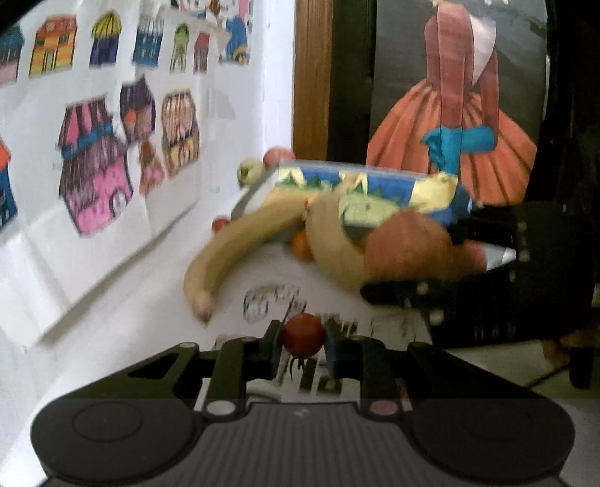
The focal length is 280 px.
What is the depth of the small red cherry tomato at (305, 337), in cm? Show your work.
Physical size ≈ 2.4 cm
Edge pixels: (288, 320), (318, 350)
Size in the image = √((318 - 288)² + (350 - 320)²) = 42 px
Distance from the camera = focal length · physical size / size in the image = 280 · 2.4 / 42 = 16.0 cm
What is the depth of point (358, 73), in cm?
64.6
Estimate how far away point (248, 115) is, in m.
0.487
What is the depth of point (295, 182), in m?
0.509
